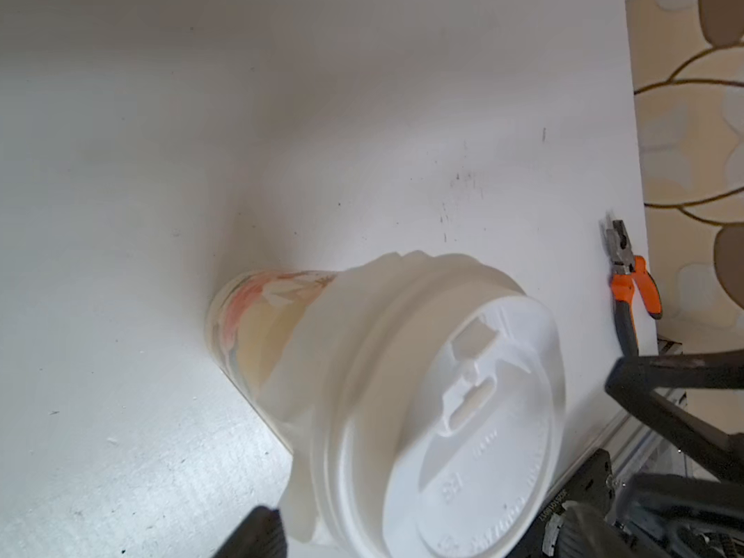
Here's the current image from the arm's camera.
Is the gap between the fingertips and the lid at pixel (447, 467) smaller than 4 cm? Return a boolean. True
